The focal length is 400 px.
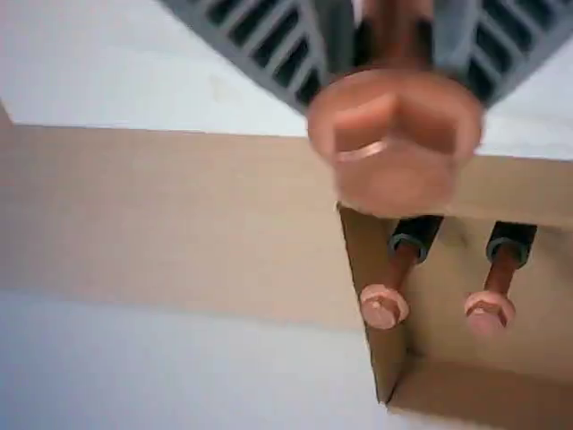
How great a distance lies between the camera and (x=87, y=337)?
335 millimetres

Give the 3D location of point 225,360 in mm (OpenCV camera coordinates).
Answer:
(-48, 115, 321)

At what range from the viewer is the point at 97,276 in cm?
34.3

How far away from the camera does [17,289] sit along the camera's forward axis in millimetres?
340

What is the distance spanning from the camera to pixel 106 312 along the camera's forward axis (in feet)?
1.105

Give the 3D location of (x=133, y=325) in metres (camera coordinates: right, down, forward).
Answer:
(-0.125, 0.091, 0.333)

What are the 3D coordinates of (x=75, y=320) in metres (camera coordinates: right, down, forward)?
(-0.175, 0.087, 0.337)

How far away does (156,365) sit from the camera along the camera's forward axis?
32.3 cm

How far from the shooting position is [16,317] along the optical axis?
1.112 feet

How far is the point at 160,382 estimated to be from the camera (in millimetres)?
319

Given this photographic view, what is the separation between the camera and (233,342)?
0.327 metres

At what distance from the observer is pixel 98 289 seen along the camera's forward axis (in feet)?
1.117
